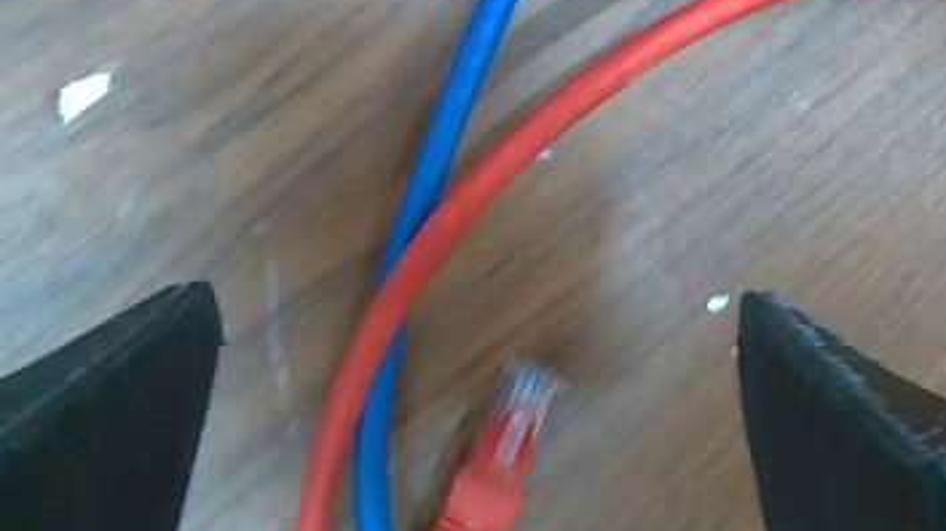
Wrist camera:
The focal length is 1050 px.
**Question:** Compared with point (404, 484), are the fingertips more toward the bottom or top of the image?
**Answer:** top

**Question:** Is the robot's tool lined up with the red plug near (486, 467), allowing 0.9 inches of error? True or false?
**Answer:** false

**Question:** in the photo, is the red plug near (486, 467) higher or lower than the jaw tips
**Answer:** lower

